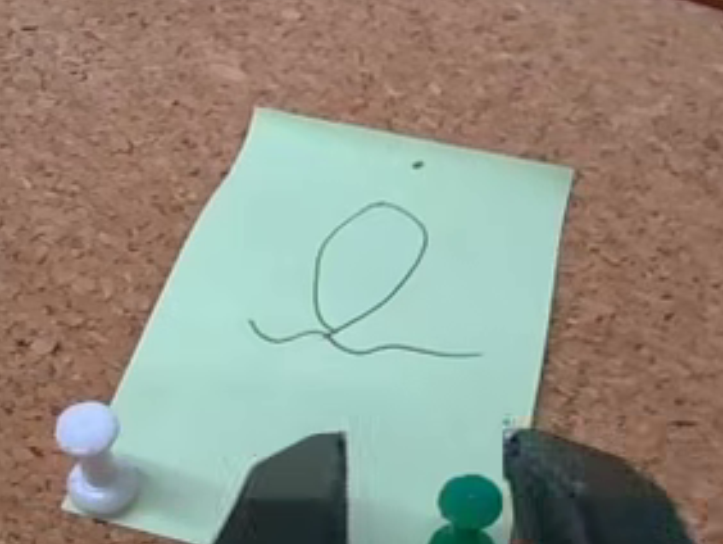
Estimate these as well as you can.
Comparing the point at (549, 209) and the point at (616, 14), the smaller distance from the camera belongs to the point at (549, 209).
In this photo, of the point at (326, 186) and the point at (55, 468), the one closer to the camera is the point at (55, 468).
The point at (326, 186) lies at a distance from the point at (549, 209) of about 3.4 cm.
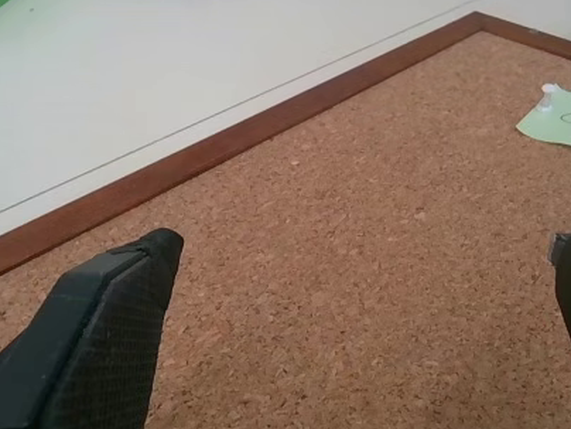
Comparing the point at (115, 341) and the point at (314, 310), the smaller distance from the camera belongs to the point at (115, 341).
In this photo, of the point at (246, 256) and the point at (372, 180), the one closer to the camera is the point at (246, 256).
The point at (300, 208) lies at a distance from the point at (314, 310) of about 4.8 cm.
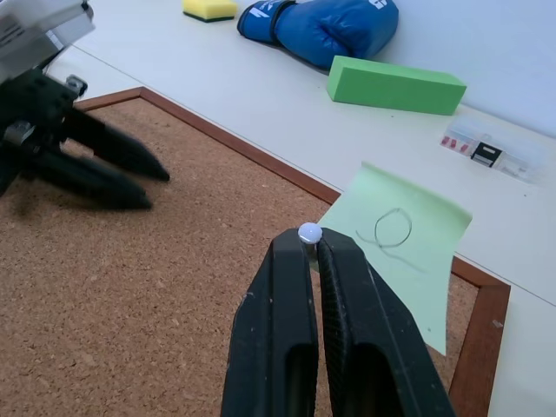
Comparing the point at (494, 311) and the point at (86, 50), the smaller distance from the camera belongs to the point at (494, 311).
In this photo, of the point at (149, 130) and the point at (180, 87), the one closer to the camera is the point at (149, 130).
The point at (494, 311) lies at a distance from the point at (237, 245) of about 16.7 cm.
